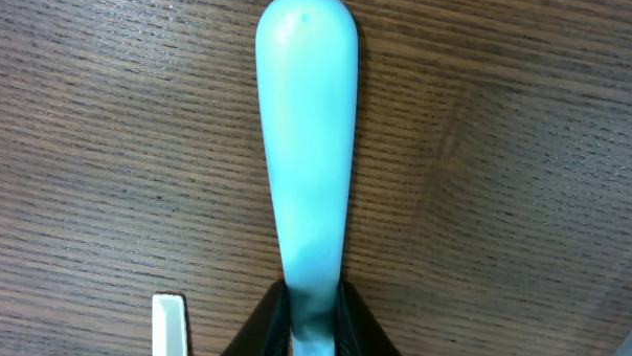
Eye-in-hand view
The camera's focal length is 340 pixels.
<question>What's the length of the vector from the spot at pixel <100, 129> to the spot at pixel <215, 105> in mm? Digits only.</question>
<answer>30</answer>
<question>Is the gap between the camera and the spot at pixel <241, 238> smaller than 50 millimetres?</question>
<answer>Nope.</answer>
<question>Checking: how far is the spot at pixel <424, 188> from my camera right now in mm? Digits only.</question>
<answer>90</answer>
